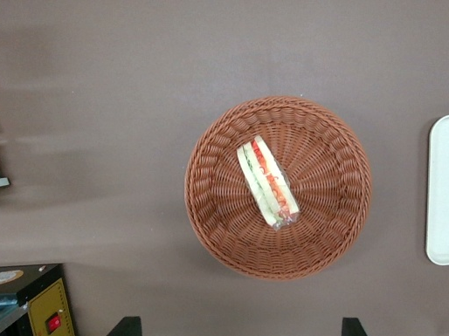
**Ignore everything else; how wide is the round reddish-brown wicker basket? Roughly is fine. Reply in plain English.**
289 mm or so.

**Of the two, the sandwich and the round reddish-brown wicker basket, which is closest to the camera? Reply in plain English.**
I'd say the sandwich.

